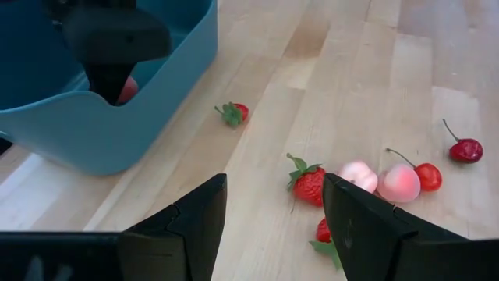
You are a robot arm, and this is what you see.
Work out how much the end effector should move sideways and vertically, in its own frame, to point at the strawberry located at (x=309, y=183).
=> right 4 centimeters, down 5 centimeters
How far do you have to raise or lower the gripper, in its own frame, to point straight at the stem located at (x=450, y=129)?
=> down 2 centimeters
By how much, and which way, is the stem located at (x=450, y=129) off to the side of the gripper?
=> right 20 centimeters
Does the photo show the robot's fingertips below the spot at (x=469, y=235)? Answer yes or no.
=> no
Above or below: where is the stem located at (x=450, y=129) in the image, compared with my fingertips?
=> above
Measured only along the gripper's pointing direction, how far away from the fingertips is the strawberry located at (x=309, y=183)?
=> 9 centimeters
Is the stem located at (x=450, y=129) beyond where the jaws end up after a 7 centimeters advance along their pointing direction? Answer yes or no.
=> yes
